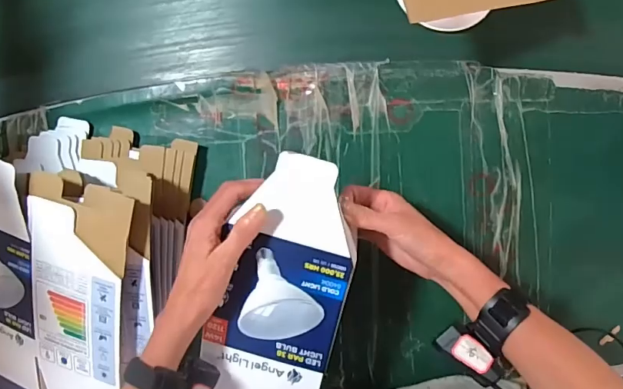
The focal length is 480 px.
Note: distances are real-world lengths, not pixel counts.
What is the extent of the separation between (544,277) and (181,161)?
1.475 ft

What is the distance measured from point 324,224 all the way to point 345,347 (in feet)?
0.72

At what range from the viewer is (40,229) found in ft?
1.44

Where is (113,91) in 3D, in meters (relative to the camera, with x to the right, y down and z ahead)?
(-0.243, -0.124, 0.527)

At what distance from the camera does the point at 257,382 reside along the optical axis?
435 millimetres

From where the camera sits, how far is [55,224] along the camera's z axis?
17.16 inches

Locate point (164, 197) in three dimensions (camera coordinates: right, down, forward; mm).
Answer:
(-168, 1, 521)

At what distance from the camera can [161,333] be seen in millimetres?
382

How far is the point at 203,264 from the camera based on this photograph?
15.39 inches

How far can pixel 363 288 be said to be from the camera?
54.9 cm

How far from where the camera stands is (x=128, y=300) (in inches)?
18.57

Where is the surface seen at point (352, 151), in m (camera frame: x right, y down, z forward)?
(0.044, -0.047, 0.520)

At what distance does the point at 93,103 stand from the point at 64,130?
0.161ft

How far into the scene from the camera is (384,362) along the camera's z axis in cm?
55.0

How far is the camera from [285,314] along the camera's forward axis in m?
0.42
